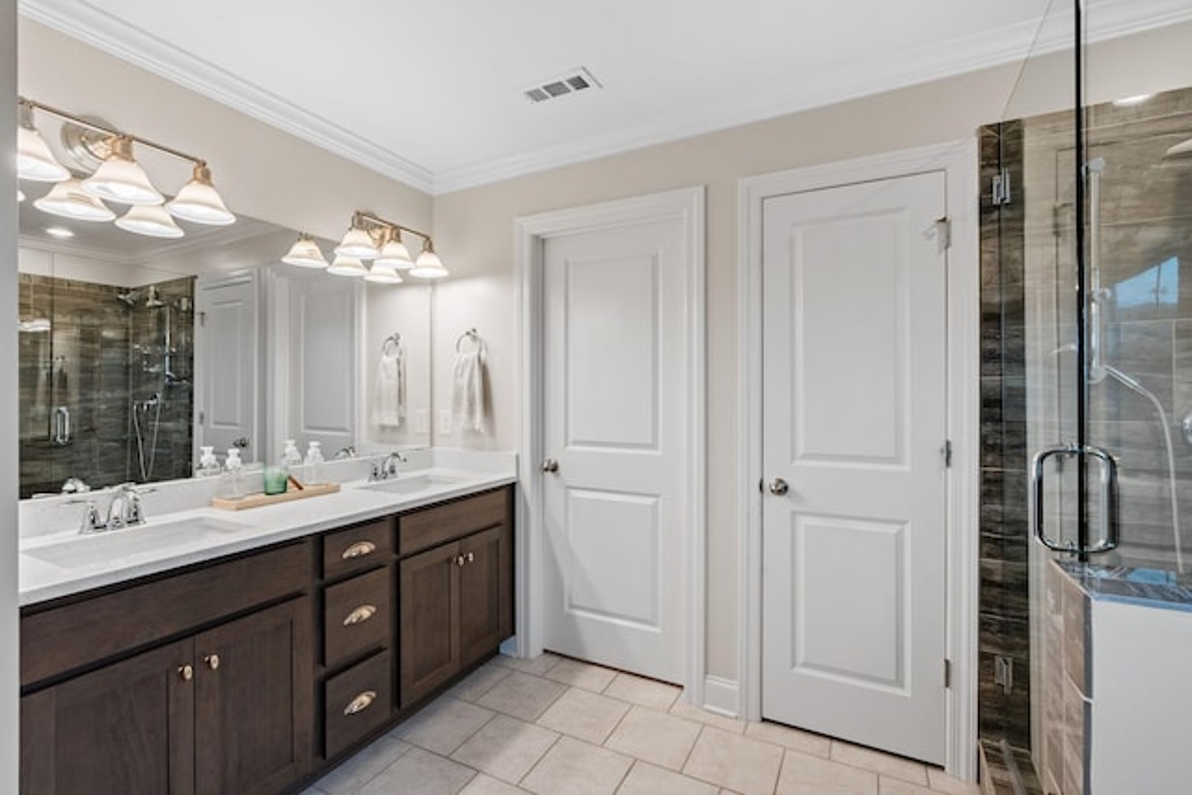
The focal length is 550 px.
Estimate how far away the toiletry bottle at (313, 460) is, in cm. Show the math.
Endpoints: (314, 440), (312, 485)
Actual size: about 18.9 cm
Size in the image = sqrt((314 - 312)^2 + (485 - 440)^2) = 45 px
Distance from the camera = focal length * actual size / size in the image = 550 * 18.9 / 45 = 231.0 cm
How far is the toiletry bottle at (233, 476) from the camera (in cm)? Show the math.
Endpoints: (232, 447), (234, 499)
Actual size: about 19.1 cm
Size in the image = sqrt((234 - 232)^2 + (499 - 447)^2) = 52 px
Distance from the camera = focal length * actual size / size in the image = 550 * 19.1 / 52 = 202.0 cm
